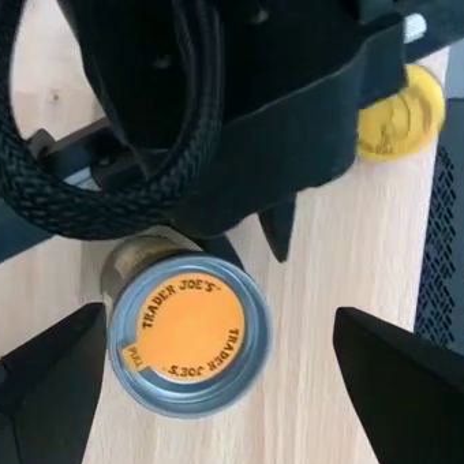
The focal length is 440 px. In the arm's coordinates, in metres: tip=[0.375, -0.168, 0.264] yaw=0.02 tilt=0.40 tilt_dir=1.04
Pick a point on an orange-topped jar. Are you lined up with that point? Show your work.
Orange-topped jar: at (189, 340)
Going straight down, the gripper lands at: (204, 311)
Offset right in the picture ≈ -0.004 m
Offset up in the picture ≈ -0.009 m
Picture right, in the arm's axes = (cos(yaw), sin(yaw)) = (cos(0.02), sin(0.02)) = (1.000, 0.020)
Picture up, in the arm's axes = (-sin(yaw), cos(yaw)) = (-0.020, 1.000)
Move = offset right · picture right + offset up · picture up = -0.004 · (1.000, 0.020) + (-0.009) · (-0.020, 1.000) = (-0.004, -0.009) m
New position = tip + move = (0.375, -0.168) + (-0.004, -0.009) = (0.371, -0.177) m
Distance to move = √((-0.004)² + (-0.009)²) = 0.010 m
Lined up (within 0.02 m)? 0.010 < 0.02, so yes
